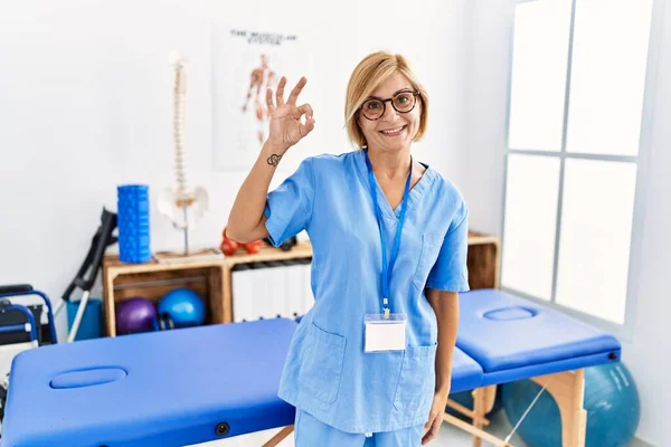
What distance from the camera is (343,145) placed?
11.4 ft

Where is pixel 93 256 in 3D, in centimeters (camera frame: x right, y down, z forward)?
(-111, 15, 288)

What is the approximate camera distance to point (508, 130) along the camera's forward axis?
3432 millimetres

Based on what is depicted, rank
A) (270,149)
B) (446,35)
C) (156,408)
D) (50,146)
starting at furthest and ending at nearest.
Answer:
1. (446,35)
2. (50,146)
3. (156,408)
4. (270,149)

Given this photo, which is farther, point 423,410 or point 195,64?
point 195,64

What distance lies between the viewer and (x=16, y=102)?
277cm

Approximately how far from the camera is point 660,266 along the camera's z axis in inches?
103

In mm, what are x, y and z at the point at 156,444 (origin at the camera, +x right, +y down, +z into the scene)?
(-429, 528, 1507)

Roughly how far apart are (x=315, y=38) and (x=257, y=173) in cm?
216

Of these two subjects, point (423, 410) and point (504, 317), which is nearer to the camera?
point (423, 410)

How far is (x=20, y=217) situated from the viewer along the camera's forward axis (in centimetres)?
284

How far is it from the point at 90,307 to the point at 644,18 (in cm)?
274

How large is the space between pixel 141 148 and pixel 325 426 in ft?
6.58

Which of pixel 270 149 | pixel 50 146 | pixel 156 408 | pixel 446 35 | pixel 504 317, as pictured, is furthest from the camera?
pixel 446 35

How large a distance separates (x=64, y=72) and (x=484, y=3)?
7.38 feet

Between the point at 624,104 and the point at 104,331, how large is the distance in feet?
8.43

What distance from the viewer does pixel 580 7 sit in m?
2.95

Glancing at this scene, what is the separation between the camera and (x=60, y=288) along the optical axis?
2.96 meters

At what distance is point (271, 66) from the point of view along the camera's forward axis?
3.21 metres

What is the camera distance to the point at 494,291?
2.70 meters

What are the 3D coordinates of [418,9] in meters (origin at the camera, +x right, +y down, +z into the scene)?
(0.47, -1.20, 3.53)

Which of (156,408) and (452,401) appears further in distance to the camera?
(452,401)

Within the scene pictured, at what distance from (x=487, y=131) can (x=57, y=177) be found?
2266mm
